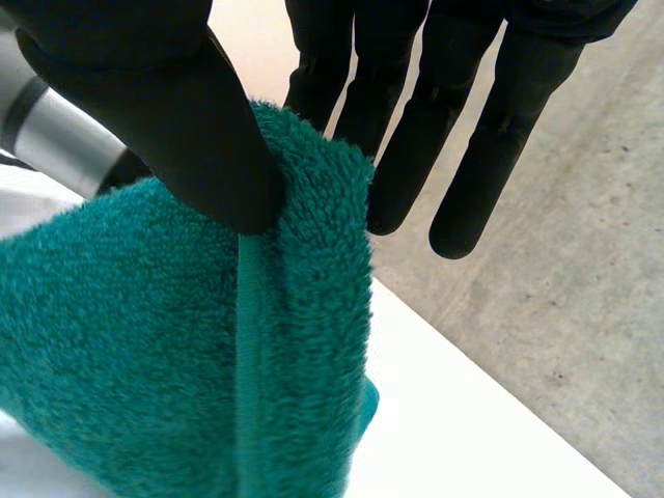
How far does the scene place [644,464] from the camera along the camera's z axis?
593mm

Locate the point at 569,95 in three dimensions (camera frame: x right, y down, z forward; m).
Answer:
(0.401, -0.250, 0.675)

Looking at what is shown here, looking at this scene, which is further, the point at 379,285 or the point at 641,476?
the point at 379,285

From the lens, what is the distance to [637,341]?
0.604 metres

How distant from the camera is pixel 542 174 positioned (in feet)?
2.274

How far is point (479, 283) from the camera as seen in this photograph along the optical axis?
29.29 inches

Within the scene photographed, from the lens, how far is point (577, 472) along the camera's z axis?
1.885 feet

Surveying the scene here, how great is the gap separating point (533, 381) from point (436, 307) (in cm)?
20.5

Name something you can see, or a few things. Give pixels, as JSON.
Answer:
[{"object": "towel", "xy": [206, 354]}]

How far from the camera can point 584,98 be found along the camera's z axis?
2.172 feet

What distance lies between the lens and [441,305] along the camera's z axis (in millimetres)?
784

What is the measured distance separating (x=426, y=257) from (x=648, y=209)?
14.09 inches

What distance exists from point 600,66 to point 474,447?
0.614 m

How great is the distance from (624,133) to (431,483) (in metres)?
0.591

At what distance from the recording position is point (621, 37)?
636 mm

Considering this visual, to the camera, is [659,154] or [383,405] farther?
[659,154]

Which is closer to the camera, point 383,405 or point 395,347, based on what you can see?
point 383,405

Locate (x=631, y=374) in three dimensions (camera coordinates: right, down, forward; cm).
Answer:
(45.4, 19.3, 60.7)
